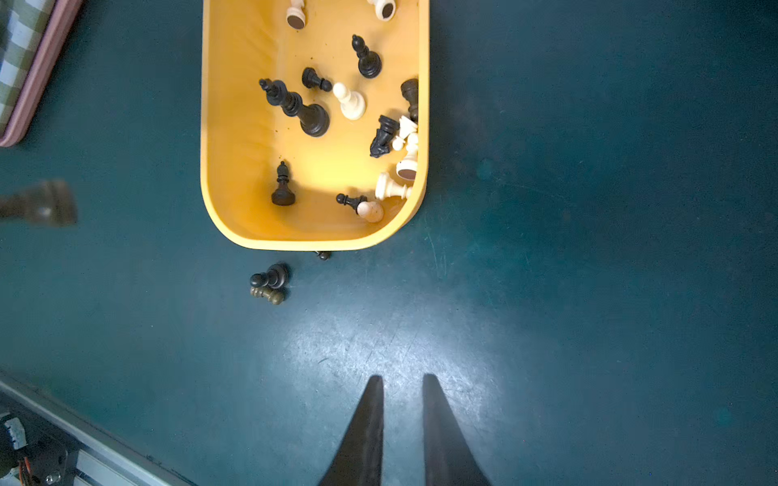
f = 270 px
1. Would the horizontal pixel coordinate of the centre be smaller than that of the yellow storage box near (252, 46)?
no
2. Bucketing x into two bins where bin 0 is the right half, which does the part of the yellow storage box near (252, 46) fall in, column 1 or column 0?
column 1
